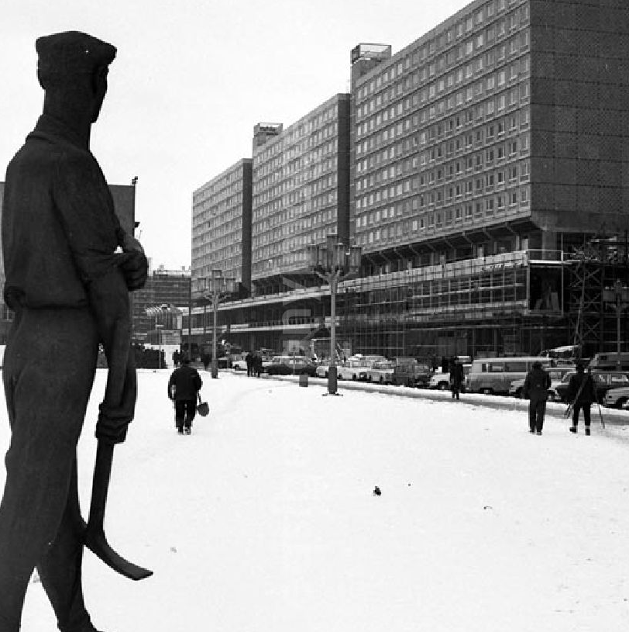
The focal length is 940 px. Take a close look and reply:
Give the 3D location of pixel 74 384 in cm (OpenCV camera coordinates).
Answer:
(-101, 29, 394)

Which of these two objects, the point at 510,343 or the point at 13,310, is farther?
the point at 510,343

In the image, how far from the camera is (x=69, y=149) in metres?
4.05

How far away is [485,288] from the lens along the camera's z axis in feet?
244

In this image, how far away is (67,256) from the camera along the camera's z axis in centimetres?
399

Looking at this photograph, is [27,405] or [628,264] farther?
[628,264]

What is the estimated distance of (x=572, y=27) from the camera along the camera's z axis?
74.2 metres

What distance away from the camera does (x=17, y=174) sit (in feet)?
13.2

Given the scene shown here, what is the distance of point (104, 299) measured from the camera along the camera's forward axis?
13.2 ft

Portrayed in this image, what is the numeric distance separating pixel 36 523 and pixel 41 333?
79 cm

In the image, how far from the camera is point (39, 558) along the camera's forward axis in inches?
153

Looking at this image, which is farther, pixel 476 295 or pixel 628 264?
pixel 476 295

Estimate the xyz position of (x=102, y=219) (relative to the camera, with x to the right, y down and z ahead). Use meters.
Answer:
(-0.92, -0.42, 4.07)

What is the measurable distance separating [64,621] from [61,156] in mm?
2055

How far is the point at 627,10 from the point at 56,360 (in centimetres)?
8099

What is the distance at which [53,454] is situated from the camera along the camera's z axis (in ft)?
12.8

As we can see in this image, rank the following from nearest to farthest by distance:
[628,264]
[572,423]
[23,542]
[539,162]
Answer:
[23,542]
[572,423]
[628,264]
[539,162]

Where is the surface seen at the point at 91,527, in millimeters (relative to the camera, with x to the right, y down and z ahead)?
(-982, 929, 4105)

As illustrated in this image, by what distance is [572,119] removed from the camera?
74040mm

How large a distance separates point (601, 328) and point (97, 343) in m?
57.4

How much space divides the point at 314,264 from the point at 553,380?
1144 cm

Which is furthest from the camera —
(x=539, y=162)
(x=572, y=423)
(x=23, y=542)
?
(x=539, y=162)

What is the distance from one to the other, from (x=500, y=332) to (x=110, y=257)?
231 ft
